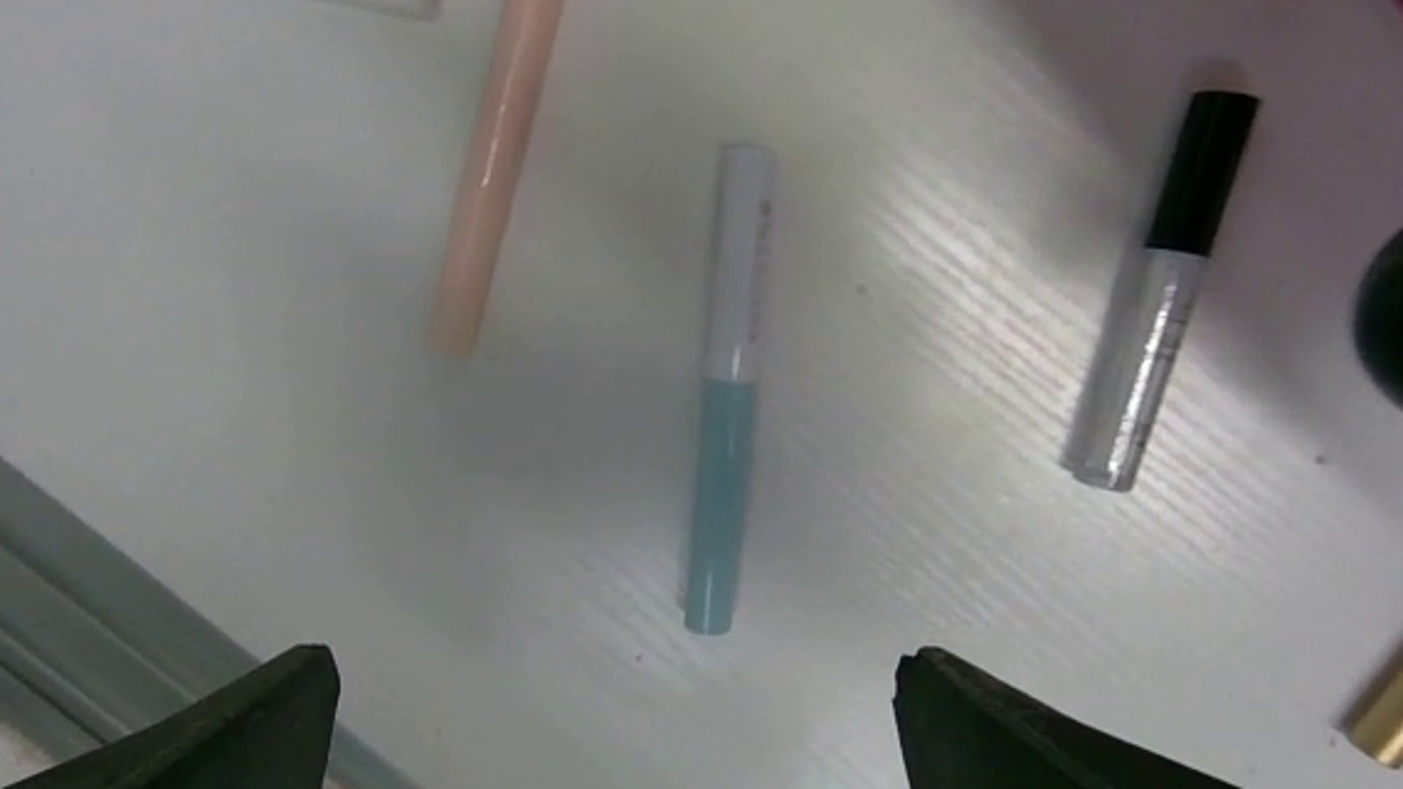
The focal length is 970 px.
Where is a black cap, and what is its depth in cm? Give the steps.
Pixel: (1202, 173)
Endpoints: (1171, 163), (1230, 181)
Apparent size = sqrt((1230 - 1171)^2 + (181 - 163)^2) = 62 px
Physical size ≈ 1.3 cm
Depth = focal length * physical size / apparent size = 970 * 1.3 / 62 = 20.3 cm
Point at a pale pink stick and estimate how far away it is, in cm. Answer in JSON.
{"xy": [504, 131], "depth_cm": 23.9}
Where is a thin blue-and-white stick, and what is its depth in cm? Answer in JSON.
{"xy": [726, 388], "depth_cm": 24.7}
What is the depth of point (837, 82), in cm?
22.7
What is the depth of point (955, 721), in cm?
12.3
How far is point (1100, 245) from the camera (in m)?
0.227
